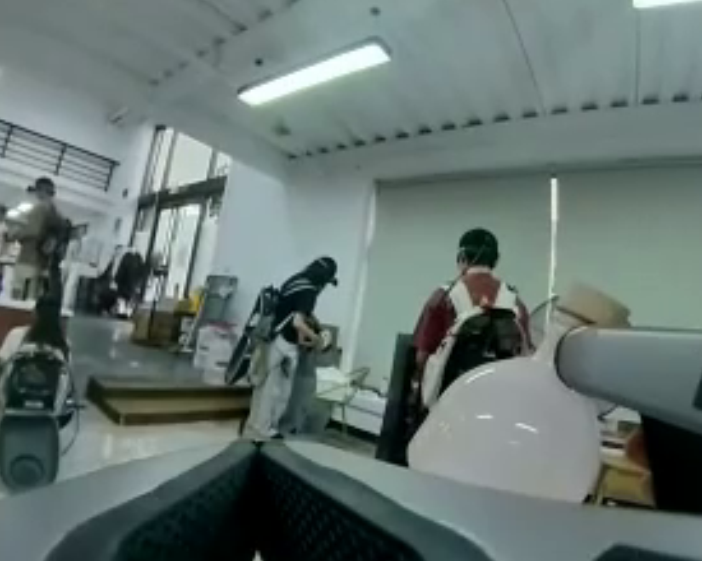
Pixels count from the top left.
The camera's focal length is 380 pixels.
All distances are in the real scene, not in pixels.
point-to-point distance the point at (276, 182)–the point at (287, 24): 2.49 m.
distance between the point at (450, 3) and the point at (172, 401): 3.47 m.
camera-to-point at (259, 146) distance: 4.04 m.
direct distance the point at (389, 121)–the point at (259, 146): 1.51 m.
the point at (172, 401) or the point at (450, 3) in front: The point at (450, 3).
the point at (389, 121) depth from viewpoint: 3.41 m.
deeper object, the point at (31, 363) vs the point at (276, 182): The point at (276, 182).
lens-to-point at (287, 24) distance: 2.15 m.
